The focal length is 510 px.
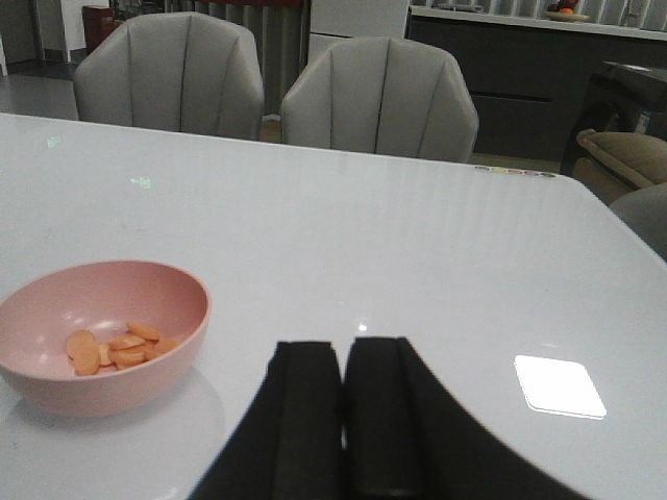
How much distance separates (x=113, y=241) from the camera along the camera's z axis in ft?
1.777

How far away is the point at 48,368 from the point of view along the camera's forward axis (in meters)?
0.349

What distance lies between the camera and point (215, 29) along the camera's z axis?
134.6cm

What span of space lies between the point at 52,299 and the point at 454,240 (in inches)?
17.04

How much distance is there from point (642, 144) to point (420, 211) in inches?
42.46

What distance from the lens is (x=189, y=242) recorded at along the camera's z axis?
1.819ft

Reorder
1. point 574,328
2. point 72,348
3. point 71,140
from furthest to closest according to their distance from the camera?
point 71,140
point 574,328
point 72,348

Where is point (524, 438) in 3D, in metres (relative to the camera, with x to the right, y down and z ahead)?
(0.130, 0.134, 0.348)

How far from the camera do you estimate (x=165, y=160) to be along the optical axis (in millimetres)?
781

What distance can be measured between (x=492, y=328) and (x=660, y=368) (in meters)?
0.136

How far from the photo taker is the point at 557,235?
0.658 m

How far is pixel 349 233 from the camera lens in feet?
1.999

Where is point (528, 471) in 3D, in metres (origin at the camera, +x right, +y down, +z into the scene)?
(0.028, 0.032, 0.072)

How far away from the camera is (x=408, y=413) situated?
9.4 centimetres

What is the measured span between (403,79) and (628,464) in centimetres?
111.0

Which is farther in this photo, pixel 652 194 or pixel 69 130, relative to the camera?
pixel 69 130

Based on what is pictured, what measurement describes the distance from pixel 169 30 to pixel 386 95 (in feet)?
1.954

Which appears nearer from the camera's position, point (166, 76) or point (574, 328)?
point (574, 328)

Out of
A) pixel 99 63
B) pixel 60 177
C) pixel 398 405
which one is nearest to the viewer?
pixel 398 405

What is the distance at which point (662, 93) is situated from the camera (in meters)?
1.605

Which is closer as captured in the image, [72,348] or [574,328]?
[72,348]

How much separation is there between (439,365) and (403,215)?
0.299 meters

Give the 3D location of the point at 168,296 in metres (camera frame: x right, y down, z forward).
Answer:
(-0.123, 0.044, 0.391)
